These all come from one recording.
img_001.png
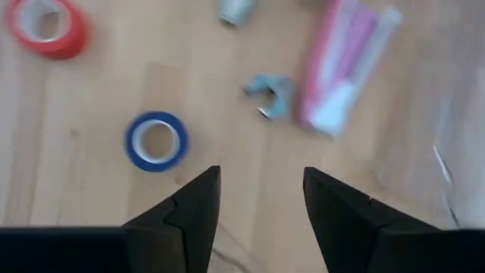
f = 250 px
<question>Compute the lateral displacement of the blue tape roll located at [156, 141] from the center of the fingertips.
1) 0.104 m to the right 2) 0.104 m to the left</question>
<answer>2) 0.104 m to the left</answer>
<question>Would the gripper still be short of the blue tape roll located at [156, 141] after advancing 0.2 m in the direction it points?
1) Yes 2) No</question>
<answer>2) No</answer>
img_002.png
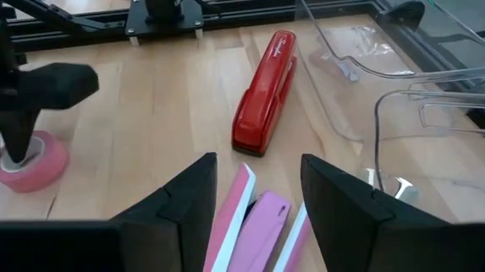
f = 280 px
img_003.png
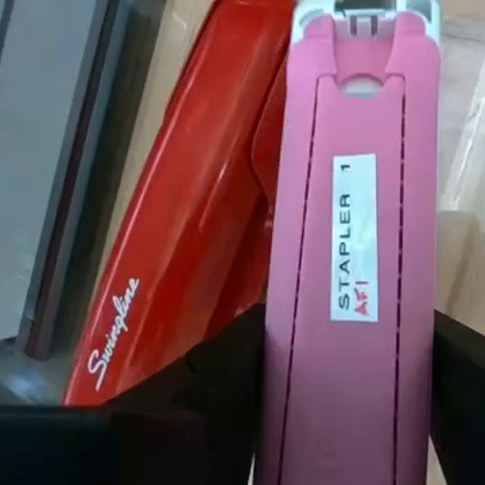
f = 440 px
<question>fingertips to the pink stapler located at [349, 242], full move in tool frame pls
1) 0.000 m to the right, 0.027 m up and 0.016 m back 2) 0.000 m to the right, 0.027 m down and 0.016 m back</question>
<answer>1) 0.000 m to the right, 0.027 m up and 0.016 m back</answer>
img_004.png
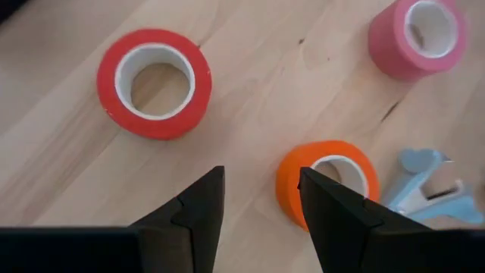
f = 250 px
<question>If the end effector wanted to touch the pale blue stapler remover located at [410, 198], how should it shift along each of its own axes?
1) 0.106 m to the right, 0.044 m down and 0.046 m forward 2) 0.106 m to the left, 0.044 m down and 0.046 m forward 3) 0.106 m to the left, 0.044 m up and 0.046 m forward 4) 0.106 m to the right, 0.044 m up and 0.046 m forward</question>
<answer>1) 0.106 m to the right, 0.044 m down and 0.046 m forward</answer>
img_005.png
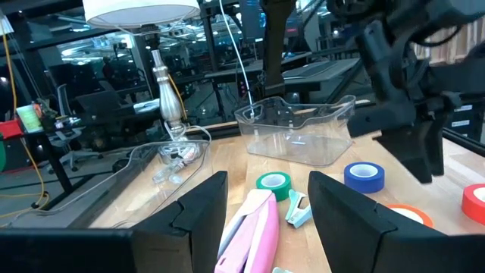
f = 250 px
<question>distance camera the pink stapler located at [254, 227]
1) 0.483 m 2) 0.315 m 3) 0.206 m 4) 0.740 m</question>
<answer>2) 0.315 m</answer>
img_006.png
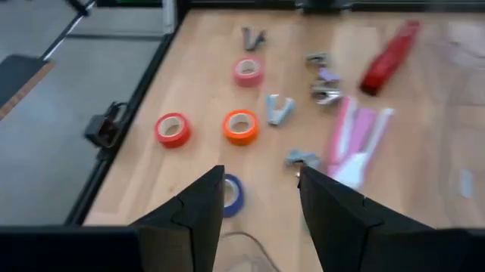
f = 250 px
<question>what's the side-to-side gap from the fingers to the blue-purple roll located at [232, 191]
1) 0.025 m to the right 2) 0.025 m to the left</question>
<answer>2) 0.025 m to the left</answer>
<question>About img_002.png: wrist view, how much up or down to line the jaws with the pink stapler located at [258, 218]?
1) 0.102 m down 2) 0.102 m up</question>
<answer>1) 0.102 m down</answer>
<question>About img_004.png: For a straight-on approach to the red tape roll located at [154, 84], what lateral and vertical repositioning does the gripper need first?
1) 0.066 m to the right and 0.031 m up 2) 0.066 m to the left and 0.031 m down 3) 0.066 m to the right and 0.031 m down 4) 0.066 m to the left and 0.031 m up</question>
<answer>4) 0.066 m to the left and 0.031 m up</answer>
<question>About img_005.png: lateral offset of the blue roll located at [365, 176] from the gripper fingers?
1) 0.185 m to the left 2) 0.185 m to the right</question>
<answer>2) 0.185 m to the right</answer>
